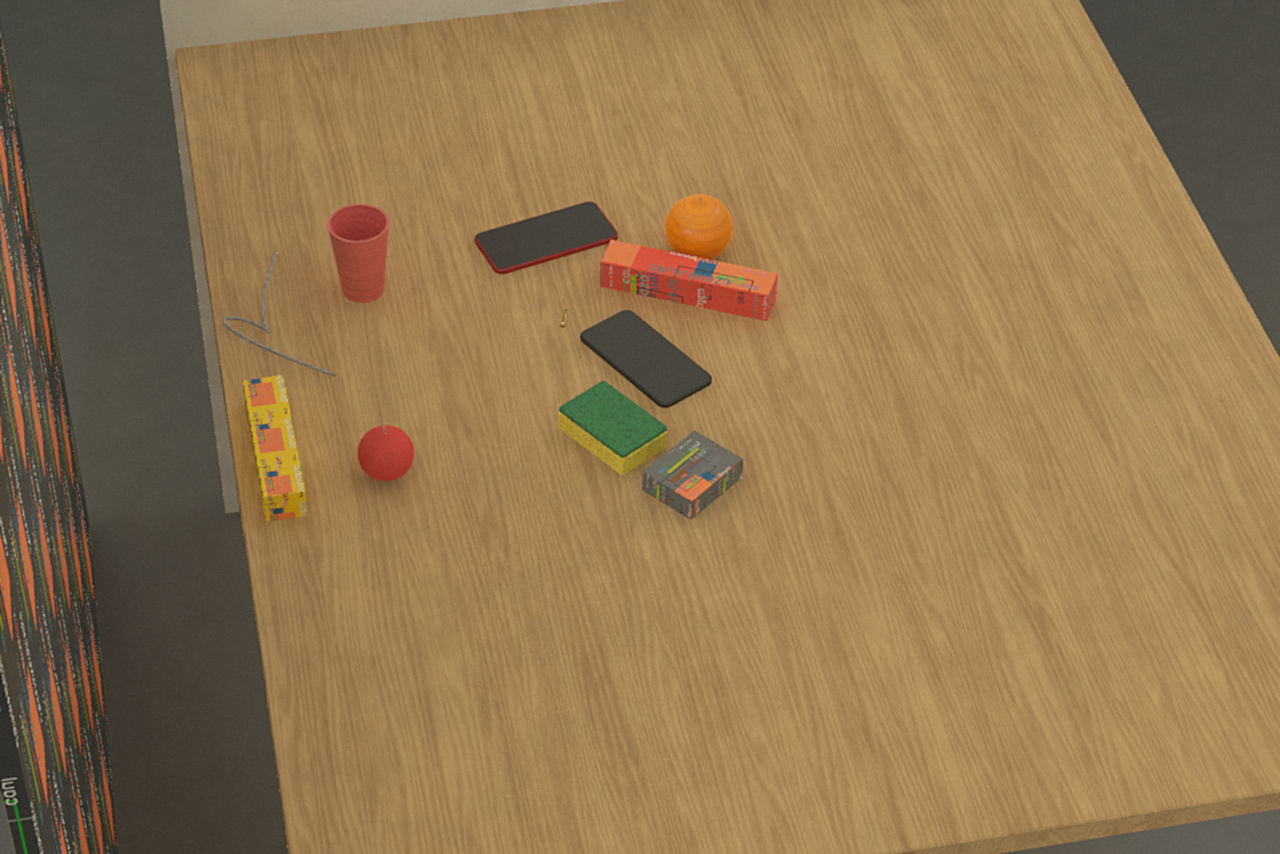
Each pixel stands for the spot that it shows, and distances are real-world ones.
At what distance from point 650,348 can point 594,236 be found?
0.678 ft

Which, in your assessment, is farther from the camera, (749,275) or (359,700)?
(749,275)

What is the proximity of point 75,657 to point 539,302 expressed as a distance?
2.251ft

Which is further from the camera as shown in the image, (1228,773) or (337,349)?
(337,349)

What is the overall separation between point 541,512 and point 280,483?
0.898 feet

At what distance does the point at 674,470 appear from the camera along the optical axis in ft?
9.564

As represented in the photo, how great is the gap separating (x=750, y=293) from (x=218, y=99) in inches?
30.04

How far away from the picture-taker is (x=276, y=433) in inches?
115.68

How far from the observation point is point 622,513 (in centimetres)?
290.9

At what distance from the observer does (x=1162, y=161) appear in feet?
11.025

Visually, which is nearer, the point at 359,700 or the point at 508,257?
the point at 359,700

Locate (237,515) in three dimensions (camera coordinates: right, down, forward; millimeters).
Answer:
(-591, 130, 4069)

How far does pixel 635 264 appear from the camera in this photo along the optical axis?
314.7cm

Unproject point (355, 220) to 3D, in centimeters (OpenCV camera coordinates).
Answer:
(-32.2, -23.4, 313.7)

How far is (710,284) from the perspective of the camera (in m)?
3.124

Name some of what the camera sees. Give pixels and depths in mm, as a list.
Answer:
- box [688,280]: 3129 mm
- sponge [613,427]: 2959 mm

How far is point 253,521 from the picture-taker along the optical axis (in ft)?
9.494

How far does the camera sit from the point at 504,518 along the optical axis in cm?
290.1
